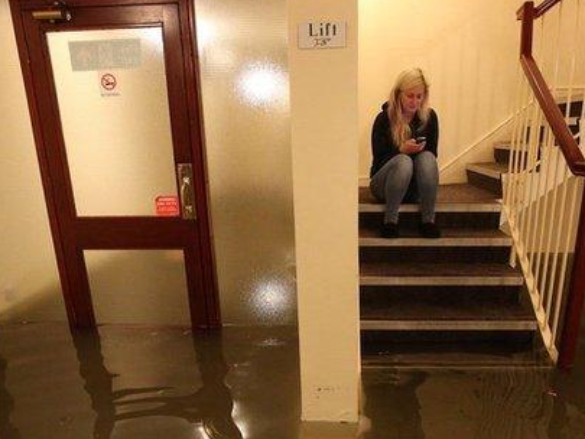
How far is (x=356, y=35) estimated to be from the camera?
4.06ft

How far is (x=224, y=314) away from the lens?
237 cm

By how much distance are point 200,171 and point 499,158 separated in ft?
7.13

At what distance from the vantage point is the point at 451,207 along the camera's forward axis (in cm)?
226

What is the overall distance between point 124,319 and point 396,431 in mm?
1707

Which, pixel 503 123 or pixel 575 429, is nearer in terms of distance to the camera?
pixel 575 429

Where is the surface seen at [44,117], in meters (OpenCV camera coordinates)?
(-1.23, -0.50, 2.17)

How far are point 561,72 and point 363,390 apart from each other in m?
2.78

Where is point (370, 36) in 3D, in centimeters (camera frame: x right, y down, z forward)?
(58, -134, 299)

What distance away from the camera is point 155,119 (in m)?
2.11

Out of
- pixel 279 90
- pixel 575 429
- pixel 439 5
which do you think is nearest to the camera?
pixel 575 429

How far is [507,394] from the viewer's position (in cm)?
162

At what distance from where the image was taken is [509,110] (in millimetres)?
3009

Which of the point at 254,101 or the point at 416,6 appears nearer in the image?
the point at 254,101

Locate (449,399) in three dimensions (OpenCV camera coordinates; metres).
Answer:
(0.66, 0.76, 1.62)

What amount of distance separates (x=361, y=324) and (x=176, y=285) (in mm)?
1070

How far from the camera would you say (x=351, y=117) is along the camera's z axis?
49.5 inches

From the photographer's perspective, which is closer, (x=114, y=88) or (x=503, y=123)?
(x=114, y=88)

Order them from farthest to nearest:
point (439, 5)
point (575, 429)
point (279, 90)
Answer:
point (439, 5) > point (279, 90) > point (575, 429)

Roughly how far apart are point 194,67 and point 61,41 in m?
0.66

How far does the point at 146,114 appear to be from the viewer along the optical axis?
6.94 feet

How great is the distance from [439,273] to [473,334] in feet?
1.13

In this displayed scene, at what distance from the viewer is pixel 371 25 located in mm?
2970
